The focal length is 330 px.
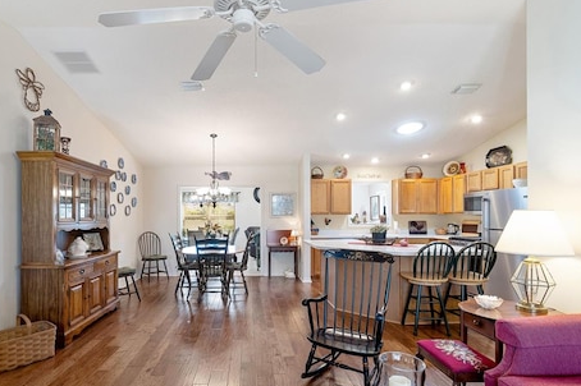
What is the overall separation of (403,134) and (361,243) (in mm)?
1977

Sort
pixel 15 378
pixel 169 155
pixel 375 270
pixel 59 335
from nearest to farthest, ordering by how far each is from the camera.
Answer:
pixel 15 378 < pixel 59 335 < pixel 375 270 < pixel 169 155

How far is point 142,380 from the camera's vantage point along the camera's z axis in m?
2.36

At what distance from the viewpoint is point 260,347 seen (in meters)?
3.11

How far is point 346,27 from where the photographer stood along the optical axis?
335 centimetres

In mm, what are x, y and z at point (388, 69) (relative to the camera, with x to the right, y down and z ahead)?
(1085, -1413, 4104)

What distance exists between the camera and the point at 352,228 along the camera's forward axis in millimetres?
7413

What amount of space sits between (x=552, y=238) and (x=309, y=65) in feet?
6.27

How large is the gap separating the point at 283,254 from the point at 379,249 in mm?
3213

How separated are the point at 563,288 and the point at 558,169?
906mm

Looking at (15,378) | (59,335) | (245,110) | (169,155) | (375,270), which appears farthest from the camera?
(169,155)

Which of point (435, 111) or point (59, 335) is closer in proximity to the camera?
point (59, 335)

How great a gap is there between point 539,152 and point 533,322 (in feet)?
5.20

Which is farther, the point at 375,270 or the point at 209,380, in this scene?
the point at 375,270

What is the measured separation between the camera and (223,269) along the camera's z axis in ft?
15.9

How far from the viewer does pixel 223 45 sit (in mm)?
1972

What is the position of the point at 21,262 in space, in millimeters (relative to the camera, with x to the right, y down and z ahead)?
(-2769, 712, 2935)

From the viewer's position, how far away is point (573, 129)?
8.95 feet

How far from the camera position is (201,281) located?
4974mm

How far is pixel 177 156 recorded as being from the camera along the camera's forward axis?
20.7ft

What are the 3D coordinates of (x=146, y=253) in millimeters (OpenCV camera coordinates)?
(-3117, 1310, 6524)

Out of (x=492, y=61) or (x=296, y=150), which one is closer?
(x=492, y=61)

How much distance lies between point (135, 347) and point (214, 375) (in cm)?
103
